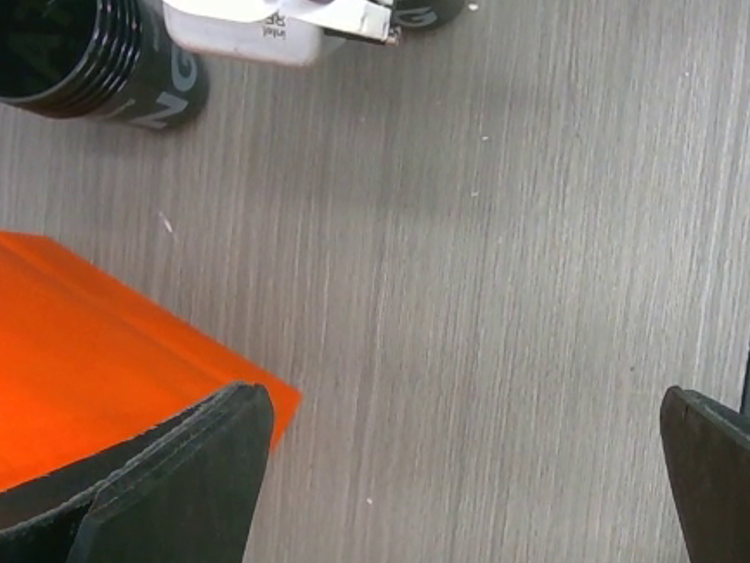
1. If the gripper swept sideways toward the black cup near [45, 28], which of its sides, left or right, would the gripper reach last, as seen from the camera?
left
2. Taking min over x of the image's centre point and the orange bag near [52, 362], which would be picked, the centre or the object?
the object
